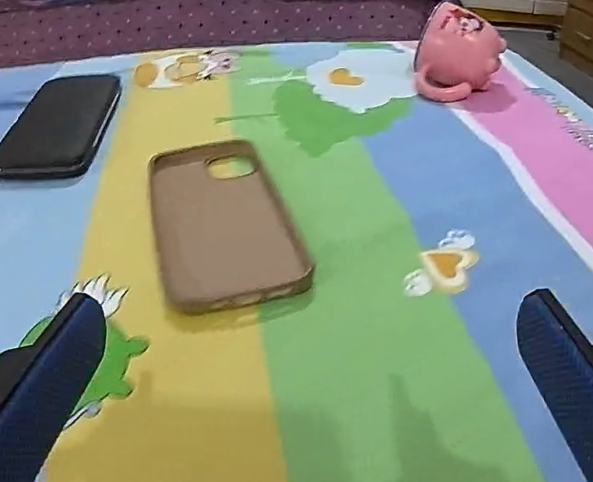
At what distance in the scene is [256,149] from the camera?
14.38 inches

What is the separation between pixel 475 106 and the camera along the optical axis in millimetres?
429

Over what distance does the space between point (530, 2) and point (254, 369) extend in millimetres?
2955

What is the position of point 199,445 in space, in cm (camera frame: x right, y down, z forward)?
(-3.8, 8.3, 18.8)

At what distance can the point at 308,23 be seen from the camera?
3.607 ft

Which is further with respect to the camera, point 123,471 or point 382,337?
point 382,337

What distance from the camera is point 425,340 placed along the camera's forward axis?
23.0cm

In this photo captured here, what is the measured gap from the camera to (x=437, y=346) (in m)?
0.23

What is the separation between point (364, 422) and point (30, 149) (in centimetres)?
29.6

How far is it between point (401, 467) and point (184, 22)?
43.67 inches

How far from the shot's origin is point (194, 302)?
0.779 feet

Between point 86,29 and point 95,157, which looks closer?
point 95,157

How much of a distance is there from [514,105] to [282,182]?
9.75 inches

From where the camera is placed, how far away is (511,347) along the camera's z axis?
0.732ft

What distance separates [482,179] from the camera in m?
0.33

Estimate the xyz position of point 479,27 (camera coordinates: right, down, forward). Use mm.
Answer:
(171, -193, 414)

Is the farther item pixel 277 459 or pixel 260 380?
pixel 260 380

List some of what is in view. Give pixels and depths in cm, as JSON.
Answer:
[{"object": "pink pig-shaped mug", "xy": [460, 42], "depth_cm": 41.5}, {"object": "brown phone case", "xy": [227, 225], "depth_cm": 29.1}, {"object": "colourful cartoon tablecloth", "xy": [350, 372], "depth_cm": 21.7}, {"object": "black phone", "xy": [60, 136], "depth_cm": 34.9}]
